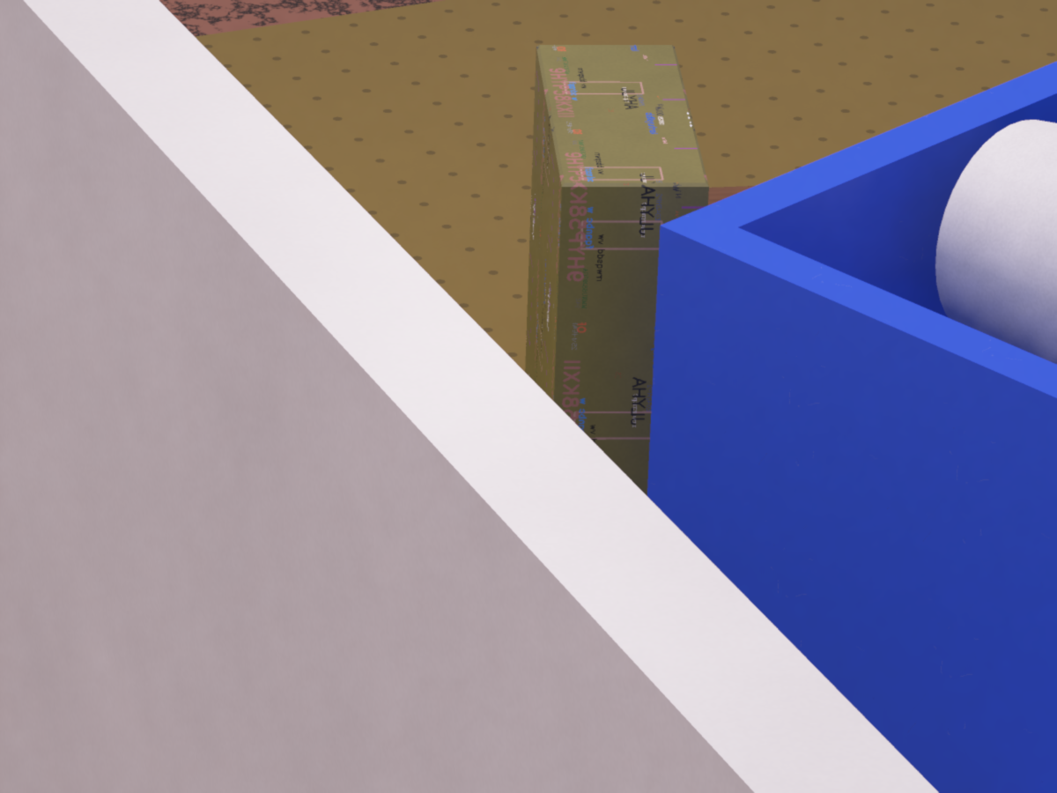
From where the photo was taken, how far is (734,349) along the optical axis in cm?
121.0

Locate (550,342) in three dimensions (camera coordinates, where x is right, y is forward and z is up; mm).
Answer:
(6, 1287, 14)

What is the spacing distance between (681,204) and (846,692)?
0.135m

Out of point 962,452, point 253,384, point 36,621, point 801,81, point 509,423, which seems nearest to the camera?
point 509,423

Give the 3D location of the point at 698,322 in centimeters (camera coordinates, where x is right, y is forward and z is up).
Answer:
(4.3, 121.6, 1.9)

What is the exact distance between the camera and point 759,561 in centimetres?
122.7

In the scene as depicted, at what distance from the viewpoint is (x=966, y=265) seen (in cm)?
124.8

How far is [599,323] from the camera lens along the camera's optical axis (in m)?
1.269

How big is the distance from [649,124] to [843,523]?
141 millimetres

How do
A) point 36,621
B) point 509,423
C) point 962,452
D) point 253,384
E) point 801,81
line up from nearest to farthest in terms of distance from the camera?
point 509,423 < point 253,384 < point 36,621 < point 962,452 < point 801,81

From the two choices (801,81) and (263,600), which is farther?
(801,81)

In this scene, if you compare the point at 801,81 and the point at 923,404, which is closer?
the point at 923,404

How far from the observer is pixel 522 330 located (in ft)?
5.074

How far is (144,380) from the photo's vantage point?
745mm

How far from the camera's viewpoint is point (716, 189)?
1498 millimetres

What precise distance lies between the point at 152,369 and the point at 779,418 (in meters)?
0.481

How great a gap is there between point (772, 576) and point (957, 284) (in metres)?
0.093

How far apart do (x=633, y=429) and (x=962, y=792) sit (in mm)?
146

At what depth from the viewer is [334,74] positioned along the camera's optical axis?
5.658ft

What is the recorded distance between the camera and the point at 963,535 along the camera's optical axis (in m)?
1.173

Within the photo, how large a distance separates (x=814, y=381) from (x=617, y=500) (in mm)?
570

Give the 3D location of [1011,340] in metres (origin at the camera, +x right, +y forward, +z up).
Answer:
(0.124, 1.247, 0.014)

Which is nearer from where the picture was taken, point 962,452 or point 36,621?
point 36,621
